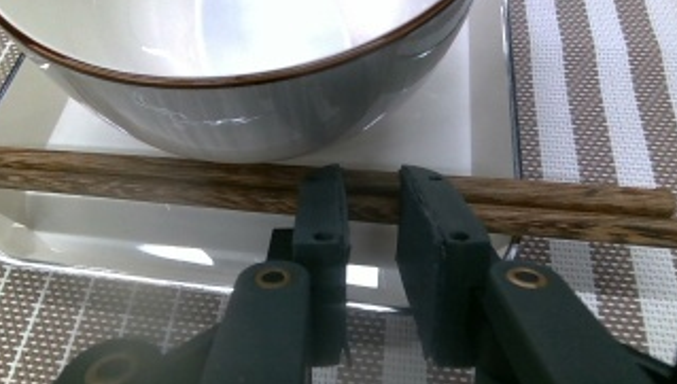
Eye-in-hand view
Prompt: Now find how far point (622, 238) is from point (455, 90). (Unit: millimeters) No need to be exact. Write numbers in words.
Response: seventy-six millimetres

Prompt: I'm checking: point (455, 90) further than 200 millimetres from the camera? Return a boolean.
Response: false

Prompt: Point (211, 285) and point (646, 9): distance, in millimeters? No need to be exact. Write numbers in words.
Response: one hundred eighty-five millimetres

